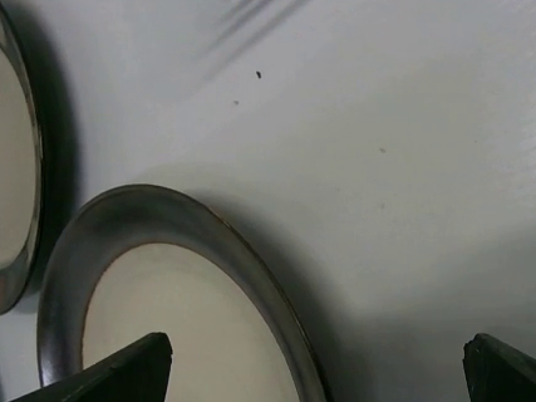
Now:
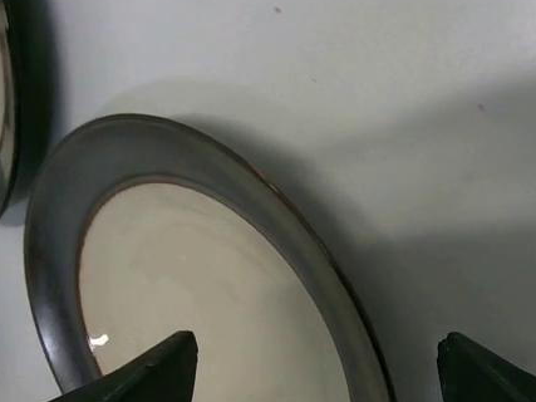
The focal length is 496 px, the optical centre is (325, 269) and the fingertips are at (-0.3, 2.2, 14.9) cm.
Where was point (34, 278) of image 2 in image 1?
[43, 344]
